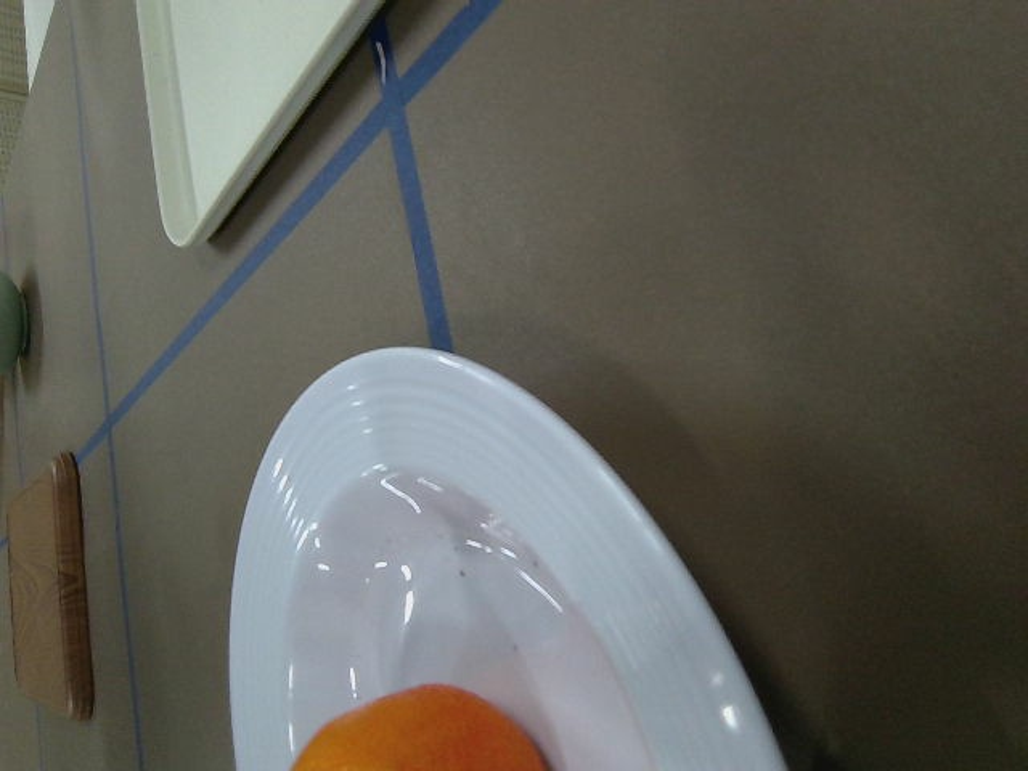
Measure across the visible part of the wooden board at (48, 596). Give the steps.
Physical size ~ 20.0 cm
Endpoints: (40, 476), (56, 710)
Size in the image = sqrt((56 - 40)**2 + (710 - 476)**2) = 235 px
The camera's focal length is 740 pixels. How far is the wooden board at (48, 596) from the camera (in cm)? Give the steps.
Depth = focal length * physical size / size in the image = 740 * 20.0 / 235 = 63.0 cm
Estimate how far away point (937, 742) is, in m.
0.125
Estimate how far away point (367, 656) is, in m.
0.231
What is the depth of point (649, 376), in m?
0.169
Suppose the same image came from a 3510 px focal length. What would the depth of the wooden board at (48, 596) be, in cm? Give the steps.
Depth = focal length * physical size / size in the image = 3510 * 20.0 / 235 = 298.7 cm
